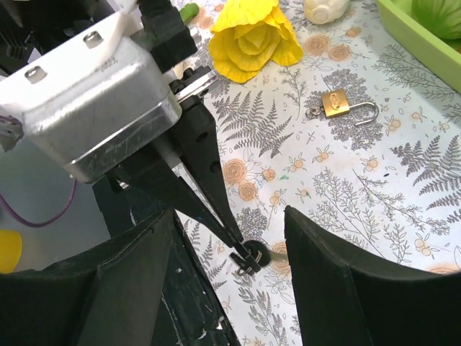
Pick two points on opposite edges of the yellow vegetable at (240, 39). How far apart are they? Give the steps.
Actual size ≈ 12.8 cm
Edge pixels: (210, 51), (289, 21)
Size in the image = √((289 - 210)² + (51 - 21)²) = 85 px
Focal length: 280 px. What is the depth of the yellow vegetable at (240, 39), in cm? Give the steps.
Depth = focal length · actual size / size in the image = 280 · 12.8 / 85 = 42.2 cm
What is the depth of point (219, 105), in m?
0.48
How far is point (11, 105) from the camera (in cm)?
7.6
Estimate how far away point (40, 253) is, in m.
0.56
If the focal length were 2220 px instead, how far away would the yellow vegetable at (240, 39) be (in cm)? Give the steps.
Depth = focal length · actual size / size in the image = 2220 · 12.8 / 85 = 334.3 cm
